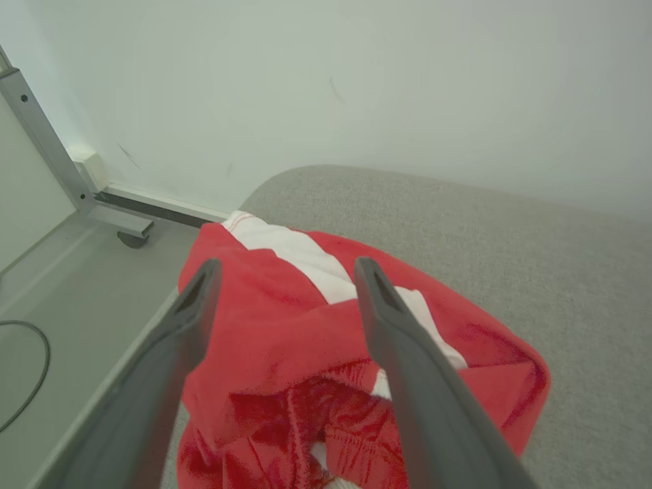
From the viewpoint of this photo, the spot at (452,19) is 38 cm away.
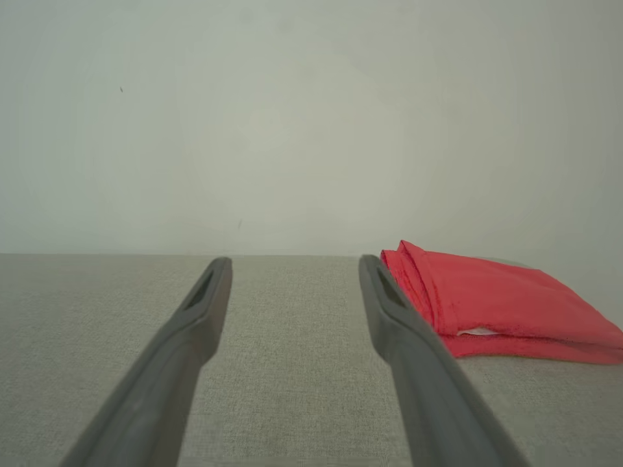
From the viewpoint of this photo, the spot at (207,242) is 65 cm away.
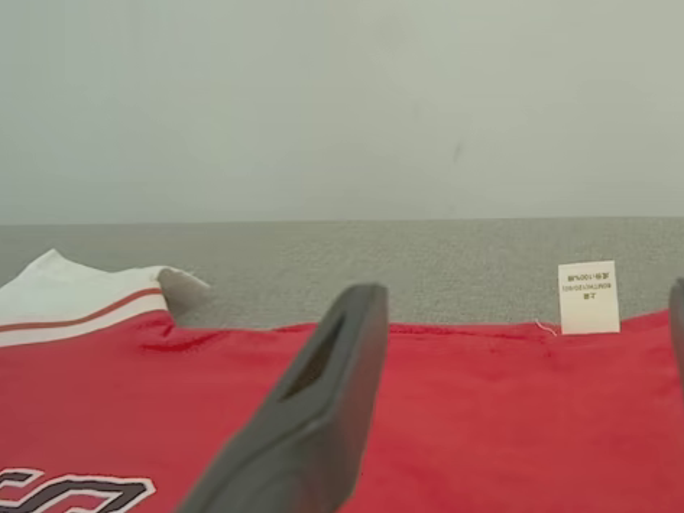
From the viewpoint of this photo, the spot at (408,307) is 37 cm away.
